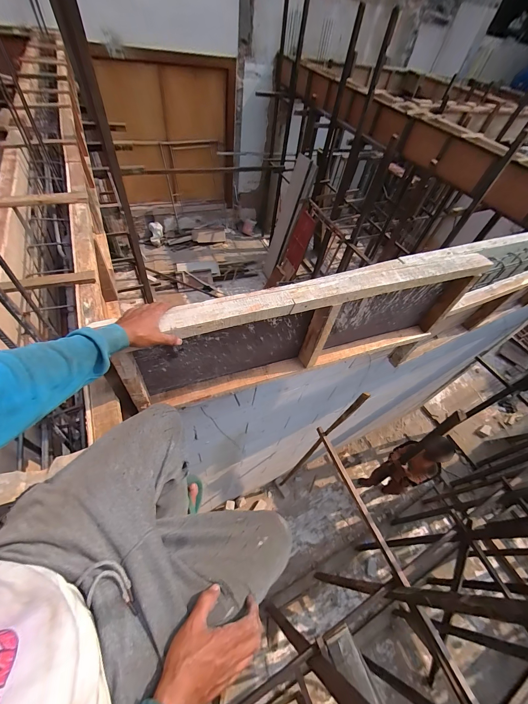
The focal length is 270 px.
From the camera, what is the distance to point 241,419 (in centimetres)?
141.9

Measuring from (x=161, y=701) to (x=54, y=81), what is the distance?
2474 mm

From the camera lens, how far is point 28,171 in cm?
120.7

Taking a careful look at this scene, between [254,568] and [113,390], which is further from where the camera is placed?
[113,390]

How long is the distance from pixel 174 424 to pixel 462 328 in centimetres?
166.1

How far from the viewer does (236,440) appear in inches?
62.88

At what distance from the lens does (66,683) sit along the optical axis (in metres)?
0.285

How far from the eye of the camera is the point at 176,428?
0.605 meters

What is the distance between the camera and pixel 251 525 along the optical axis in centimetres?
50.3

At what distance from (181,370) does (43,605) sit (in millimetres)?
541

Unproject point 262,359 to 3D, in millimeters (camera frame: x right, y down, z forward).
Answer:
(-7, 27, 928)

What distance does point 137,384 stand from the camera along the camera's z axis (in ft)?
2.222

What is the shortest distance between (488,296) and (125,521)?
1501 mm

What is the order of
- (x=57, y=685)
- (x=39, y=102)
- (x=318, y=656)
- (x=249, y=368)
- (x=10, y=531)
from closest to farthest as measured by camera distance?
(x=57, y=685)
(x=10, y=531)
(x=249, y=368)
(x=318, y=656)
(x=39, y=102)

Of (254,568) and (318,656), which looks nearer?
(254,568)

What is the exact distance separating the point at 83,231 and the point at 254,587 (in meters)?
1.208

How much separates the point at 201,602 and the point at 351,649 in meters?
1.757

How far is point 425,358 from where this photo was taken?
2.133m

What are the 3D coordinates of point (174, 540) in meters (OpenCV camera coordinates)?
(-0.162, 0.342, 0.495)

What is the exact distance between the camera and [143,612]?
386mm

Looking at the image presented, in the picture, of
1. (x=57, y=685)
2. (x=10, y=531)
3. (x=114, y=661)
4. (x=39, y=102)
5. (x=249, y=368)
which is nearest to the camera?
(x=57, y=685)

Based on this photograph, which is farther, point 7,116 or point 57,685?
point 7,116

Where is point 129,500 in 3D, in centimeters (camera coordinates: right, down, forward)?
(-23.2, 25.5, 47.0)
